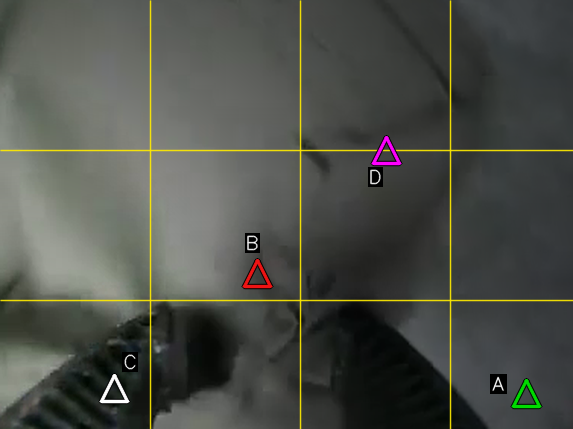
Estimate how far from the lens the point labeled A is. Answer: Roughly 6.0 inches
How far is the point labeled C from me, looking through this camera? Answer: Roughly 4.2 inches
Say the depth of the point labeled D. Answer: Roughly 4.8 inches
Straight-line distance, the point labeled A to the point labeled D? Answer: Roughly 2.7 inches
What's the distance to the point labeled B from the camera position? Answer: Roughly 5.2 inches
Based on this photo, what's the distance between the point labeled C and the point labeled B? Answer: Roughly 1.4 inches
